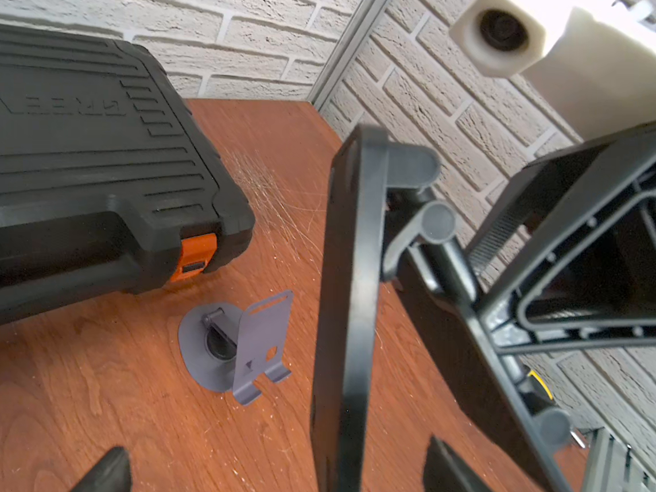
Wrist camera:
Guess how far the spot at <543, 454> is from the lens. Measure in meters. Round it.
roughly 0.13 m
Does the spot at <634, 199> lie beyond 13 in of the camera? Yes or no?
no
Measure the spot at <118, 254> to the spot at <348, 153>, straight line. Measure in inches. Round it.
roughly 10 in
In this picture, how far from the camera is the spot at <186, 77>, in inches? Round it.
roughly 22 in
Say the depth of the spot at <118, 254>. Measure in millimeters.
roughly 303 mm
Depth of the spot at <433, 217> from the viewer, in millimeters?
roughly 126 mm
